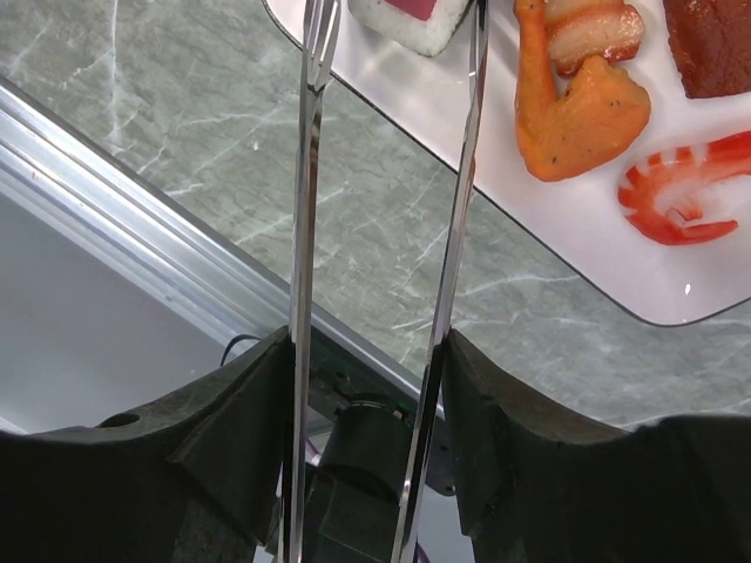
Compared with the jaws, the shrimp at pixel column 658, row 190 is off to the right.
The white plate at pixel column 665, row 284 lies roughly 15 centimetres from the fingertips.
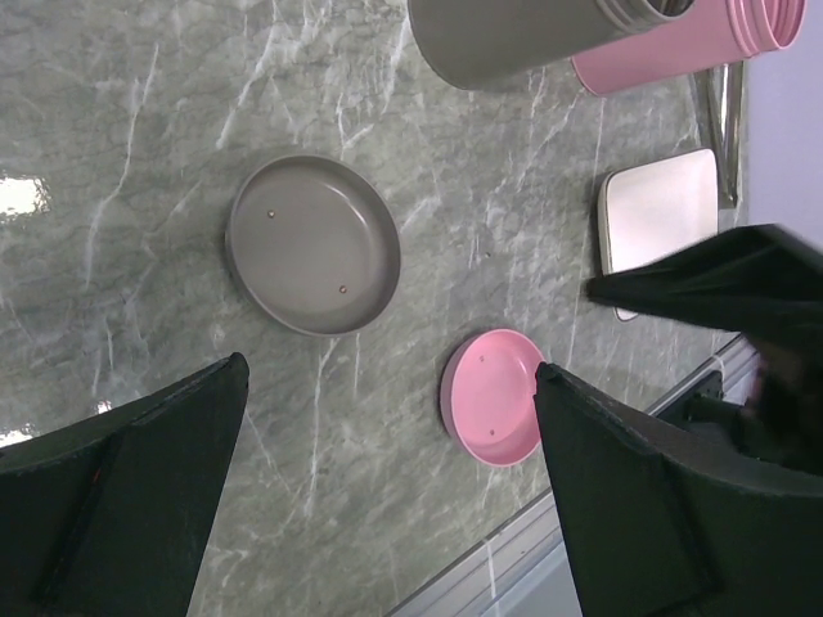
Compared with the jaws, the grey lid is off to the left.
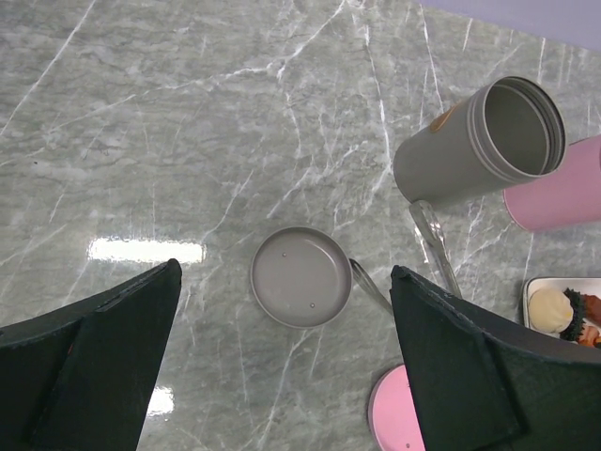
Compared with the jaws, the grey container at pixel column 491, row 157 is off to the right.
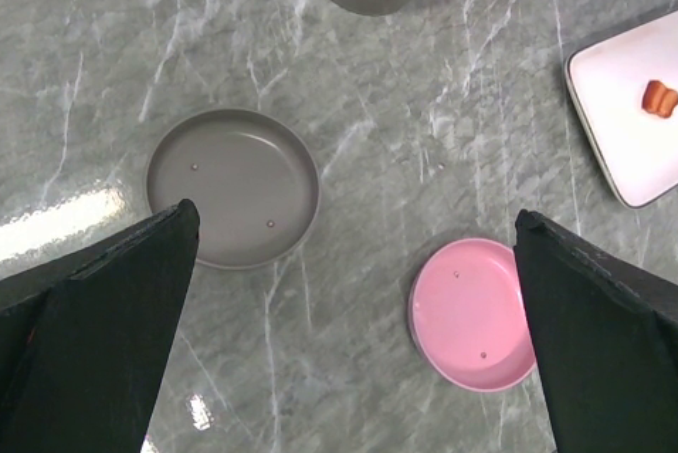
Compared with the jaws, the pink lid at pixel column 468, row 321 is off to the right.
